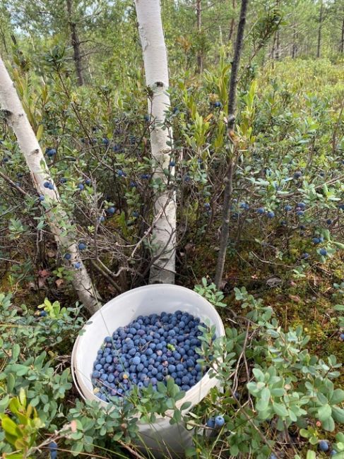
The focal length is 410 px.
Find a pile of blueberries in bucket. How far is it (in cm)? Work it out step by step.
Position in the image: (150, 354)
Opposite edges: (92, 377), (202, 333)
Size in pixels = sqrt((202 - 92)**2 + (377 - 333)**2) = 118 px
Physical size ~ 20.9 cm
Distance = focal length * physical size / size in pixels = 410 * 20.9 / 118 = 72.6 cm
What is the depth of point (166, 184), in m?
0.775
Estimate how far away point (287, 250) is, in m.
0.817
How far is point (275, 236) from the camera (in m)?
0.909
